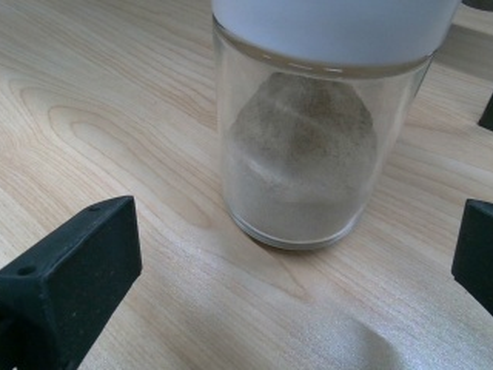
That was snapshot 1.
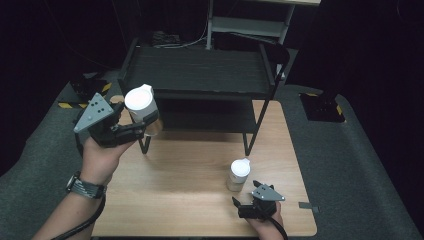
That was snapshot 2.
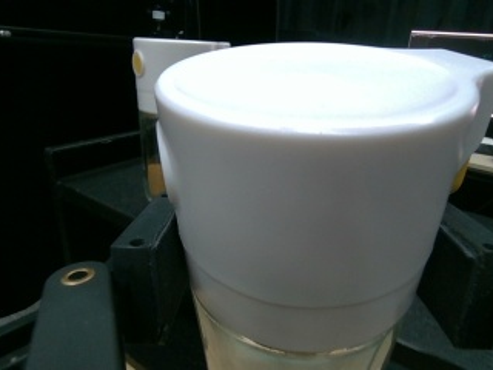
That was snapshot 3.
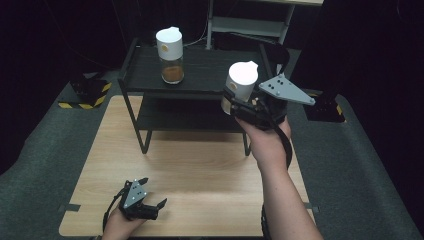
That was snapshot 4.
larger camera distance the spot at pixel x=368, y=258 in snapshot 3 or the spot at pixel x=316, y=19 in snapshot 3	The spot at pixel x=316, y=19 in snapshot 3.
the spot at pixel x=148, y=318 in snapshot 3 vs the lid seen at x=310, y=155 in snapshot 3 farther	The spot at pixel x=148, y=318 in snapshot 3.
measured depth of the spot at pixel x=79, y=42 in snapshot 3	39.5 in.
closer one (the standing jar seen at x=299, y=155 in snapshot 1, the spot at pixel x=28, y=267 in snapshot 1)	The spot at pixel x=28, y=267 in snapshot 1.
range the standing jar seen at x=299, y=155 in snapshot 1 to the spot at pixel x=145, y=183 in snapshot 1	3.1 in.
